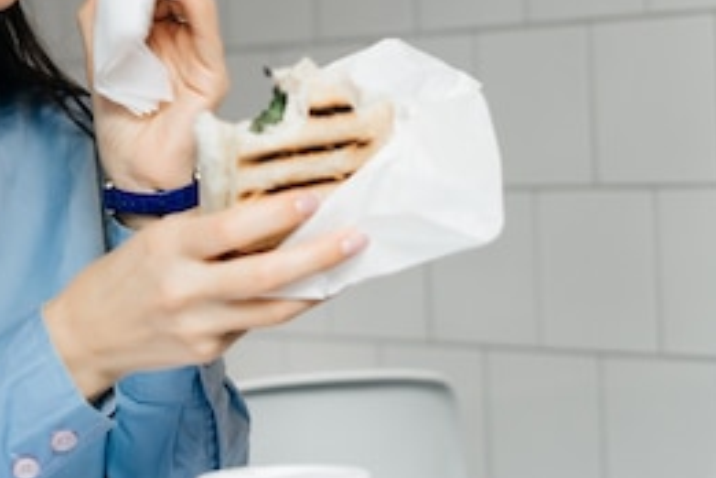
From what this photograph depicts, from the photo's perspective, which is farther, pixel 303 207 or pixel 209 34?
pixel 209 34

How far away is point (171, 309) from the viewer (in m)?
1.14

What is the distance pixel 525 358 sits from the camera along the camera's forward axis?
95.7 inches

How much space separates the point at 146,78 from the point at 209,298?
39cm

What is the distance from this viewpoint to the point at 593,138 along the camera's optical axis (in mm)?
2328

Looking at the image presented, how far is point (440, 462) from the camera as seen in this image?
2.04 metres

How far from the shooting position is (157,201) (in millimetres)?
1520

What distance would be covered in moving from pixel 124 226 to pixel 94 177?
11 cm

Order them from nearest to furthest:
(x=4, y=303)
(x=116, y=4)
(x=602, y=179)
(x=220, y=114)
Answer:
(x=116, y=4) < (x=4, y=303) < (x=602, y=179) < (x=220, y=114)

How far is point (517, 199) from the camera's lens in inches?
95.3

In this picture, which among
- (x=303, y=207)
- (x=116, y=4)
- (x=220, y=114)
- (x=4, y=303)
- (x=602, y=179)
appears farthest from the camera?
(x=220, y=114)

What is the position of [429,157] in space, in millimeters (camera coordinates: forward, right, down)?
(1076, 33, -38)

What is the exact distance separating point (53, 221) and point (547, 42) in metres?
0.85

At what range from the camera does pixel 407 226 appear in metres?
1.08

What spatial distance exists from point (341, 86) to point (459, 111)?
0.19ft

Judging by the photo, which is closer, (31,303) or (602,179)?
(31,303)

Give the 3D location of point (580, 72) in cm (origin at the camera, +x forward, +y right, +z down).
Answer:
(234, 23, -17)

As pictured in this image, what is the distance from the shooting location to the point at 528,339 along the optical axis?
7.96 feet

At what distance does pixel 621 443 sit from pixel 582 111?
0.34m

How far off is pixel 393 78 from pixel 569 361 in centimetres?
130

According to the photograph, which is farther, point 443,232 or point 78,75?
point 78,75

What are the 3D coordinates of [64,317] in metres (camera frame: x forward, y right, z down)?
(1.21, -0.16, 0.04)

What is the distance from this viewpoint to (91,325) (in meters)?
1.19
